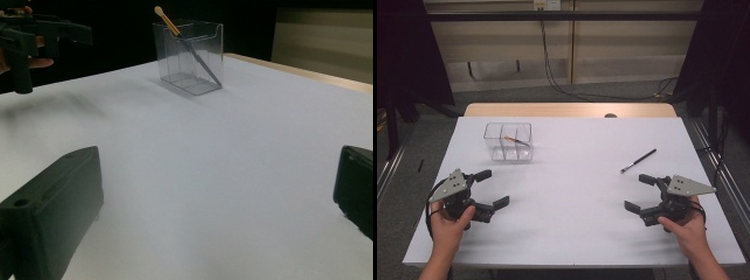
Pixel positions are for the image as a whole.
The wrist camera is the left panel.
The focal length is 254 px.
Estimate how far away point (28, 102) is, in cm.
43.5
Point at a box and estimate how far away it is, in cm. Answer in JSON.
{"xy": [190, 55], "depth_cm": 37.6}
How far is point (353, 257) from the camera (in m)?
0.16
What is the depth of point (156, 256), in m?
0.17
